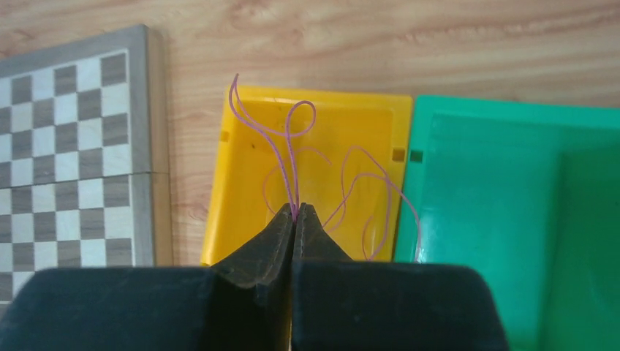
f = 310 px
[request] Let me check the distance from the point at x=429, y=164 to the point at x=186, y=219. (in mm) A rough figure will do.
[reply] Around 225 mm.
[request] From where this photo was taken, how far away is the point at x=41, y=70 in mm? A rough figure will do.
[reply] Around 328 mm.
[request] Tell me the distance from the viewpoint to the point at x=226, y=243. (in mm) A rough figure will do.
[reply] Around 216 mm.
